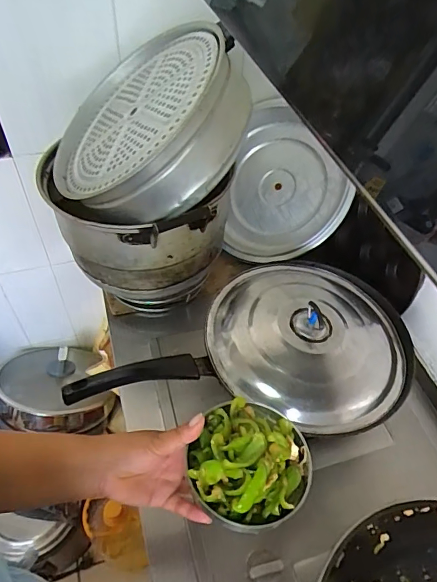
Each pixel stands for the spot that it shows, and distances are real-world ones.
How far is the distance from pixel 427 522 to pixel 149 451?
35.6 cm

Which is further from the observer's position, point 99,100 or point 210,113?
point 99,100

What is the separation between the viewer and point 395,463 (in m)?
0.716

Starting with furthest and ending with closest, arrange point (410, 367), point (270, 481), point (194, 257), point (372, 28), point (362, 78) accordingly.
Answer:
1. point (362, 78)
2. point (372, 28)
3. point (194, 257)
4. point (410, 367)
5. point (270, 481)

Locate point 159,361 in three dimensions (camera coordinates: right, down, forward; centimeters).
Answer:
(-8.1, 9.6, 60.3)

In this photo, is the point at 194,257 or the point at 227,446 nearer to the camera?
the point at 227,446

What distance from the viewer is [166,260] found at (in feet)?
2.511

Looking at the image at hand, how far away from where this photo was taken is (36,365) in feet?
4.773

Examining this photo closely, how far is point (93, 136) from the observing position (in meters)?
0.794

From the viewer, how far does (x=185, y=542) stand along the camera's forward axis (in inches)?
32.33

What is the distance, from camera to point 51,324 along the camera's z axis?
1368mm

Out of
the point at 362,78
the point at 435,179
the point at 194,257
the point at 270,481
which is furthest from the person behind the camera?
the point at 435,179

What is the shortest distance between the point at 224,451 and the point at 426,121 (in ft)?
4.187

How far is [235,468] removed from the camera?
1.377ft

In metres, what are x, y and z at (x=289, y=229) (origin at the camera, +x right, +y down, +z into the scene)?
(0.161, -0.140, 0.992)

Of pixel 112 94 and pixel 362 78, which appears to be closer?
pixel 112 94

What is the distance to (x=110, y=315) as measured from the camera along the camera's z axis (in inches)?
36.36

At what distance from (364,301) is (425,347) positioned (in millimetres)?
166

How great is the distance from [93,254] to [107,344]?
24.92 inches

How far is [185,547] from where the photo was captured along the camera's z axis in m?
0.817

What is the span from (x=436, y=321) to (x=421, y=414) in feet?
0.537

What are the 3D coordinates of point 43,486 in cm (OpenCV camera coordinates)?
(-17.3, 19.3, 43.4)

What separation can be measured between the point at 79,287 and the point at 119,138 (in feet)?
2.174
